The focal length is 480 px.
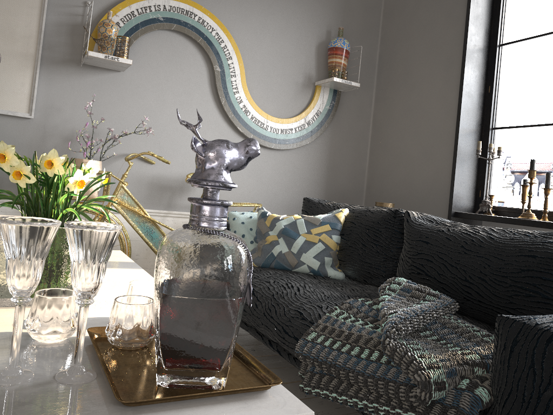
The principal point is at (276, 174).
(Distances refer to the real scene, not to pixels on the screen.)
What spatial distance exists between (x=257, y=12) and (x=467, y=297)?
2.64 metres

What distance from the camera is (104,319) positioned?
995 millimetres

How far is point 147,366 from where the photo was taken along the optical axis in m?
0.77

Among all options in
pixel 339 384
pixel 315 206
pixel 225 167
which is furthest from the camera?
pixel 315 206

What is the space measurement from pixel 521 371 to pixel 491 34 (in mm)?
2935

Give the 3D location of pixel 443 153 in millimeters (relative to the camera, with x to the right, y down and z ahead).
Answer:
(1191, -150, 3406)

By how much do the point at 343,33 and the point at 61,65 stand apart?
2.11 m

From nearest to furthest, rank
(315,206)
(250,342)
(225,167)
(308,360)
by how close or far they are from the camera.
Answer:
(225,167) → (308,360) → (250,342) → (315,206)

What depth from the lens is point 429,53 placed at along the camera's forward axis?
3.63m

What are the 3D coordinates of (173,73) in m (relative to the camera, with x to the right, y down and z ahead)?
(-0.71, -0.70, 3.30)

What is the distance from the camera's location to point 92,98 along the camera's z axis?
306cm

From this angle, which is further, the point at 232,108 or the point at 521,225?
the point at 232,108

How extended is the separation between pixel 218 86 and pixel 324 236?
1.54 metres

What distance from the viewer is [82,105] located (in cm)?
303

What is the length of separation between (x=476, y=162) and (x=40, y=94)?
2.91 metres

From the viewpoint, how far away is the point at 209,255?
2.25ft

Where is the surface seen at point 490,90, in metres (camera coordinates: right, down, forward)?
(1.50, -0.59, 3.35)

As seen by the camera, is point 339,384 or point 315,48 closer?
point 339,384

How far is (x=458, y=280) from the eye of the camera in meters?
1.77

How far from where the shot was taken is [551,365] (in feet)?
3.22

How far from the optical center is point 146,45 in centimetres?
321

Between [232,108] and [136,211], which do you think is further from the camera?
[232,108]

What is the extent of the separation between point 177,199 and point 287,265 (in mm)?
1234
